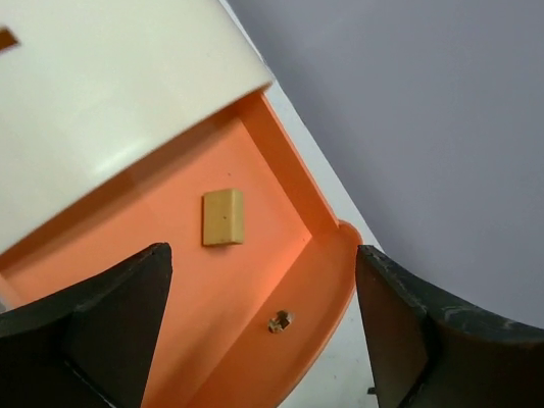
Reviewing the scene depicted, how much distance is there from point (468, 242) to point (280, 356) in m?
0.529

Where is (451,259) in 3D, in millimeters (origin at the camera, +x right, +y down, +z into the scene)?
(301, 93, 664)

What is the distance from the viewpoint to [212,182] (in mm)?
256

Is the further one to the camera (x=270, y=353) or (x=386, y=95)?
(x=386, y=95)

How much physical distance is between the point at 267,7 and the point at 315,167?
25.4cm

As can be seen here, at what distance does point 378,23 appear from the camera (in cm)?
53.4

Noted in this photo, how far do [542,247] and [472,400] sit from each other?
625mm

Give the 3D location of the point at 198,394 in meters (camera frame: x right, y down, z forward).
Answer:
(-0.039, 0.101, 0.211)

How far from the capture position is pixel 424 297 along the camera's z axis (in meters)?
0.092

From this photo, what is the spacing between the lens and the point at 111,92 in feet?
0.476

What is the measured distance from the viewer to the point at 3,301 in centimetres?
14.3

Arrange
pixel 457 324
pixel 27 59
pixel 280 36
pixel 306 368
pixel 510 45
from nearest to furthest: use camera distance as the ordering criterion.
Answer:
pixel 457 324
pixel 27 59
pixel 306 368
pixel 510 45
pixel 280 36

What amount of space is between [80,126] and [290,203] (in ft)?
0.604

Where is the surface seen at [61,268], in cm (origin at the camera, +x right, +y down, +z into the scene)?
(-9.7, 3.0, 18.4)

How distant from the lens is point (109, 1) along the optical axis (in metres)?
0.153

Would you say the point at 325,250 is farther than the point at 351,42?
No

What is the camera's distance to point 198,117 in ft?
0.529

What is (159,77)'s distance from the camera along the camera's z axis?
0.157 metres

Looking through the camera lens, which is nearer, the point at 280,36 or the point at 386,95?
the point at 386,95

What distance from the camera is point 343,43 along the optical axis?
22.57 inches

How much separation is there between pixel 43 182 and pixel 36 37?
50mm

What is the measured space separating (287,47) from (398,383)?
603 millimetres

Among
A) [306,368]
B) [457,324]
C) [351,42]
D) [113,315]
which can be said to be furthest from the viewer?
[351,42]
